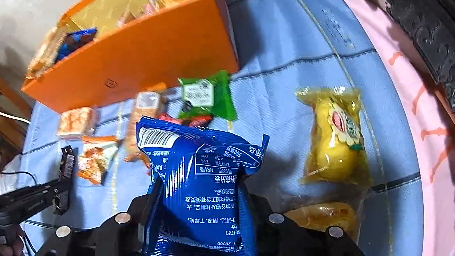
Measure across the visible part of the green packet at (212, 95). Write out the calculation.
Actual size ≈ 5.4 cm
Opposite edges: (181, 95), (230, 95)
Size in pixels = 230 - 181 = 49 px
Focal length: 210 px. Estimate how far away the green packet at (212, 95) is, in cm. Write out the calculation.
Distance from the camera = focal length * actual size / size in pixels = 210 * 5.4 / 49 = 23.1 cm
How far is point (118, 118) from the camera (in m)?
0.28
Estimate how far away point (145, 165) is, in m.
0.24
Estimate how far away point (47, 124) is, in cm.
36.1
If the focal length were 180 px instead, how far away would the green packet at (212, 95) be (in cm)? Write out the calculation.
Distance from the camera = focal length * actual size / size in pixels = 180 * 5.4 / 49 = 19.8 cm
